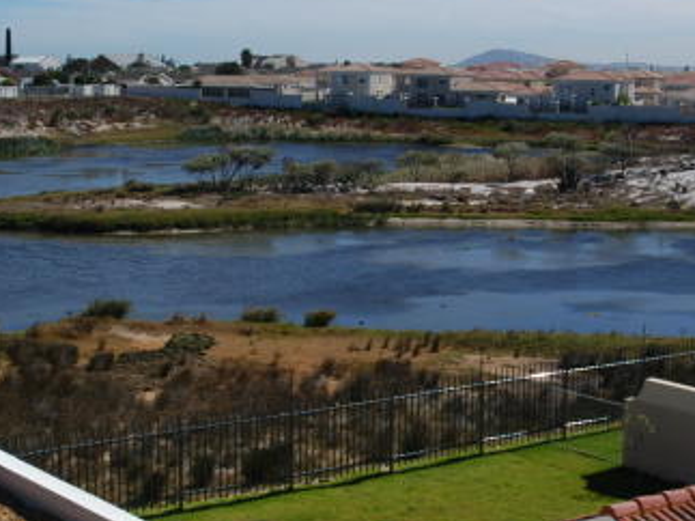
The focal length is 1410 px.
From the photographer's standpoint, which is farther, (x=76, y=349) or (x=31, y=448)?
(x=76, y=349)

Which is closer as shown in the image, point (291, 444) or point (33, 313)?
point (291, 444)

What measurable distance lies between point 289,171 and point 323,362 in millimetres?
46496

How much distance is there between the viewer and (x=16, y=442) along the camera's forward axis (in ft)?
68.2

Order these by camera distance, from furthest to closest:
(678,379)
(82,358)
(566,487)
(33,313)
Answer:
(33,313) → (82,358) → (678,379) → (566,487)

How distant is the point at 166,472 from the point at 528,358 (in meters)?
12.5

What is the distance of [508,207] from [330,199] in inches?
350

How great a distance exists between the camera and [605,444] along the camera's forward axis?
2254 centimetres

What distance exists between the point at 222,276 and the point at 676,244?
2080 centimetres

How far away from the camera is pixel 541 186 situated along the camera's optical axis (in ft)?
250

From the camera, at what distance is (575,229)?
62.7m

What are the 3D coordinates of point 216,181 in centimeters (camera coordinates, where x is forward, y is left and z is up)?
(7522, 696, 416)

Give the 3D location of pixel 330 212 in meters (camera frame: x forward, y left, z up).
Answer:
(64.59, 0.78, 2.20)

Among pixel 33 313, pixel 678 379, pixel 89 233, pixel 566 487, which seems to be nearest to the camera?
pixel 566 487

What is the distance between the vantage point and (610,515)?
31.2 feet

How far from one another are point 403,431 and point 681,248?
36808 millimetres

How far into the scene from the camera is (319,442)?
72.3 feet

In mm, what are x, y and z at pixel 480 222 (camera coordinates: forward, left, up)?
(63213, -5971, 1681)

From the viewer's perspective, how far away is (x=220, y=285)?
150ft

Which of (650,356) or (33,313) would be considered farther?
(33,313)

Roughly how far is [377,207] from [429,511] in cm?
4720

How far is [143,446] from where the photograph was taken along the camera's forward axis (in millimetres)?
20710

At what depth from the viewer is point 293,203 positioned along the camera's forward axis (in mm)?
67939
